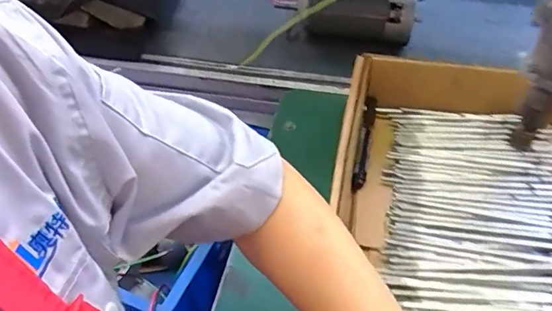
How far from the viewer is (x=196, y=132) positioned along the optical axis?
338 millimetres

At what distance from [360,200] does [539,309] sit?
0.210m

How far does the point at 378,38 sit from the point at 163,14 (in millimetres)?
367

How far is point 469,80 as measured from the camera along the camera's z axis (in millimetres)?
613

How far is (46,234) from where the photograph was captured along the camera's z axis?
25.6 centimetres

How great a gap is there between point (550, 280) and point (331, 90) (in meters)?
0.392

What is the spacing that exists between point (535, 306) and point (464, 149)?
0.199 m

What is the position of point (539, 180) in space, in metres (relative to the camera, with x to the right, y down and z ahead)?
(0.289, 0.027, 0.547)

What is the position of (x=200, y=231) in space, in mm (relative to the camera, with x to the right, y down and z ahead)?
(-53, 54, 355)

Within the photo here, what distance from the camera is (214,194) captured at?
329mm

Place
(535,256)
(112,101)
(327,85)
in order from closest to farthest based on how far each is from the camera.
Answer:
1. (112,101)
2. (535,256)
3. (327,85)

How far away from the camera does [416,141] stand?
60.7 centimetres

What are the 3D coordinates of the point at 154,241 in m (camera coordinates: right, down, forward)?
(-0.083, 0.059, 0.341)

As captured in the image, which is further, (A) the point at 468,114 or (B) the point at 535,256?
(A) the point at 468,114

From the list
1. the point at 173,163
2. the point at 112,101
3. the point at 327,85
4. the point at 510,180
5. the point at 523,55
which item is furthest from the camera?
the point at 523,55

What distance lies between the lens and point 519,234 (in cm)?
50.9

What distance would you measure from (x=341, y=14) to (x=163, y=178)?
586 millimetres

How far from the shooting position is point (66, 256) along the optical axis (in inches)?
10.50

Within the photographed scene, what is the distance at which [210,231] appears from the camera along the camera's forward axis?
0.356 m

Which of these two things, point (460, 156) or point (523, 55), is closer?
point (460, 156)

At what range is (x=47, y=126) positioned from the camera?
258 millimetres

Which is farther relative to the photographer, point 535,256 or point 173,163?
point 535,256

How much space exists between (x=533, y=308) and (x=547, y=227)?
0.327ft
